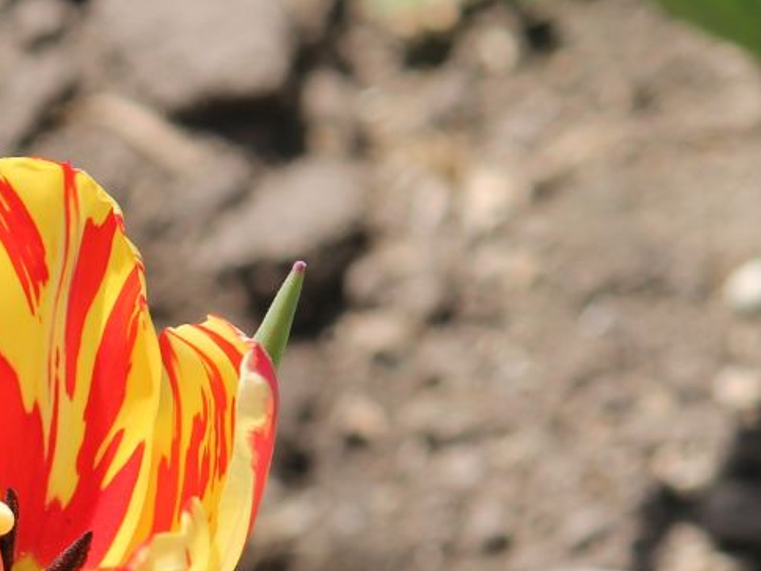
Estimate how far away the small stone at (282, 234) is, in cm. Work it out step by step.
Edge pixels: (205, 239), (363, 238)
True size ≈ 2.8 cm
Apparent size = sqrt((363 - 205)^2 + (239 - 238)^2) = 158 px
Focal length ≈ 10070 px
Depth = focal length * true size / apparent size = 10070 * 2.8 / 158 = 178.5 cm
